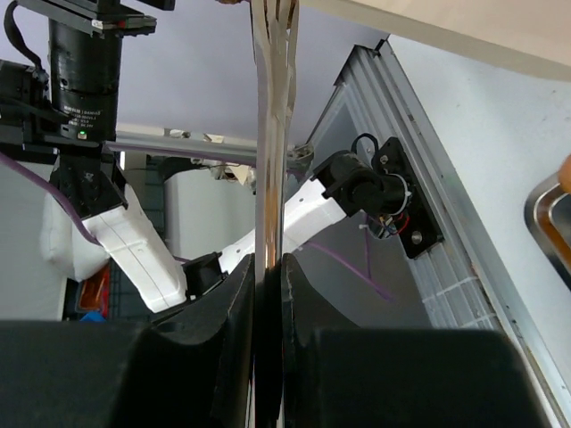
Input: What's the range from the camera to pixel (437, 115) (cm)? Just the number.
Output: 50.3
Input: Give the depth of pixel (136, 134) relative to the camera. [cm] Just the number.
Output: 73.4
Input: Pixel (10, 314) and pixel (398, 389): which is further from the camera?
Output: pixel (10, 314)
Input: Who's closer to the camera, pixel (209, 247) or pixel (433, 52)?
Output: pixel (433, 52)
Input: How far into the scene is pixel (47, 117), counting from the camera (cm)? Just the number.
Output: 31.8
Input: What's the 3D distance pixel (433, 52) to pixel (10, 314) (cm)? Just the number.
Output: 270.9
